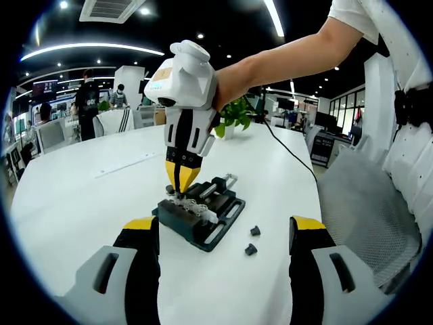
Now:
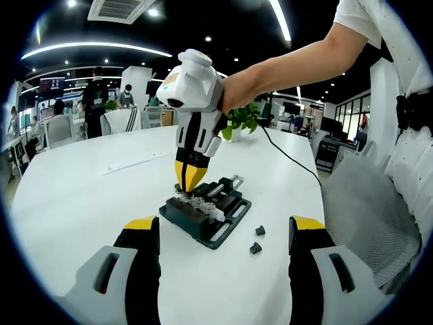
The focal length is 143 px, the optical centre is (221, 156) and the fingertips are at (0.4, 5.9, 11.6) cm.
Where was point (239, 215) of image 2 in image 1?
[233, 216]
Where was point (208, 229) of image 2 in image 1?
[201, 231]
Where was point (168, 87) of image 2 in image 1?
[160, 84]
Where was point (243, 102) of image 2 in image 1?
[236, 97]
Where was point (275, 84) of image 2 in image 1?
[269, 78]
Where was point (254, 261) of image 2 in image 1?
[250, 263]
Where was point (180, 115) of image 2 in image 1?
[169, 111]
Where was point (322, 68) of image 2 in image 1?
[316, 60]
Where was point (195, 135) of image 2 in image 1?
[187, 134]
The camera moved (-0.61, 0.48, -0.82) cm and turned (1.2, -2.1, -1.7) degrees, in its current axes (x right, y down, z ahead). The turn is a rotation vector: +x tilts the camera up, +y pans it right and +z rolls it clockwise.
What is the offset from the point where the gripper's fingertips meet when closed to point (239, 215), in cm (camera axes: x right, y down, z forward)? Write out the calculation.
Same point in image 1: (233, 216)
Lens distortion: small
Corrected for the turn = (233, 216) rotated by (-1.2, 2.1, 1.7) degrees = (237, 220)
Parallax in y = 220 − 215 = 5 px, too small to triangulate
Depth ≈ 26.5 cm
Right of the camera ≈ 3.5 cm
Down from the camera ≈ 11.6 cm
From the fingertips = (right, down, depth) − fingertips = (3.5, 11.6, 26.5) − (0.4, 5.9, 11.6) = (3.1, 5.7, 14.9) cm
Would the fingertips close on that exact spot? no
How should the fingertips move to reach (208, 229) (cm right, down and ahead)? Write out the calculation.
Same point in image 1: (201, 231)
Lens distortion: small
Corrected for the turn = (201, 231) rotated by (-1.2, 2.1, 1.7) degrees = (204, 234)
Parallax in y = 234 − 229 = 5 px, too small to triangulate
Depth ≈ 20.8 cm
Right of the camera ≈ -2.0 cm
Down from the camera ≈ 11.6 cm
From the fingertips = (right, down, depth) − fingertips = (-2.0, 11.6, 20.8) − (0.4, 5.9, 11.6) = (-2.4, 5.7, 9.2) cm
Would the fingertips close on that exact spot? no
